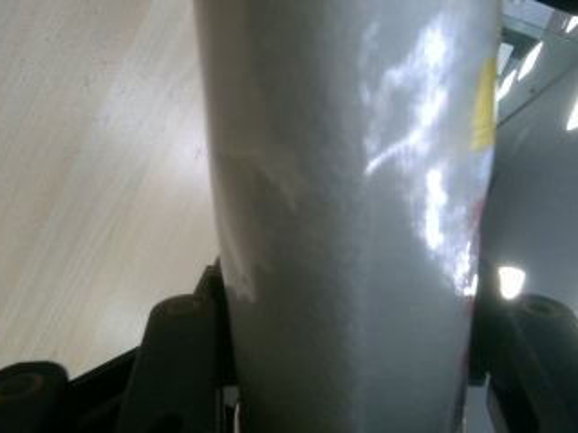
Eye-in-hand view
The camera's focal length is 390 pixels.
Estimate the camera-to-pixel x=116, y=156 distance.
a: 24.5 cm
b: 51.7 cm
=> a
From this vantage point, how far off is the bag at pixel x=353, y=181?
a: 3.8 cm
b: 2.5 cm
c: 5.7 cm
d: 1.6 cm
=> c
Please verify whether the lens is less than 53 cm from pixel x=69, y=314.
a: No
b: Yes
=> b
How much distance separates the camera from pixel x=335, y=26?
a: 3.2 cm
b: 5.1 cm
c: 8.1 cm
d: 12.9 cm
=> b
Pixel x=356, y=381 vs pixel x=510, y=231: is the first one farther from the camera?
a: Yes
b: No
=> b
